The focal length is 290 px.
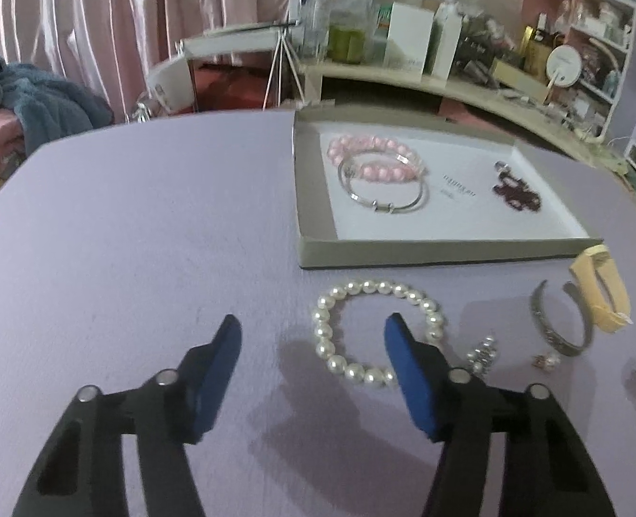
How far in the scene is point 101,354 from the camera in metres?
0.125

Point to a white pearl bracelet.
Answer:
(377, 333)

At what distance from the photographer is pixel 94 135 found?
30.4 cm

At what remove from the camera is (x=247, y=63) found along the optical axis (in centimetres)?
66.6

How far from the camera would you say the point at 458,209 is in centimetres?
22.4

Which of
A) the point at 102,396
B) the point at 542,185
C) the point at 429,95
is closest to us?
the point at 102,396

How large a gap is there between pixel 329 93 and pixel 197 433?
0.713 meters

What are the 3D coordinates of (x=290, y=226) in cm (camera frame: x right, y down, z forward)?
(-1.9, -2.2, 19.9)

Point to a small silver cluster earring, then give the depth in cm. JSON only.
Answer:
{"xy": [483, 354], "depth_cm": 14.1}

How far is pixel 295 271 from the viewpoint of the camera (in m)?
0.175

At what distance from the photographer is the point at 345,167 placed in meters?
0.244

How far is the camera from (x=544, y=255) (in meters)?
0.186

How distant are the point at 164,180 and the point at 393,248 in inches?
7.98

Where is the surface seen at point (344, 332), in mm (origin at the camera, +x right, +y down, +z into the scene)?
(14, 39, 150)

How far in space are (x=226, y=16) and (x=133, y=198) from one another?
0.820 m

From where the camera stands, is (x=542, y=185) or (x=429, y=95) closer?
(x=542, y=185)

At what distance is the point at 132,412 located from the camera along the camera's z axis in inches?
2.32

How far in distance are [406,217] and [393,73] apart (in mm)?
570

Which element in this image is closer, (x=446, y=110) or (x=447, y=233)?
(x=447, y=233)
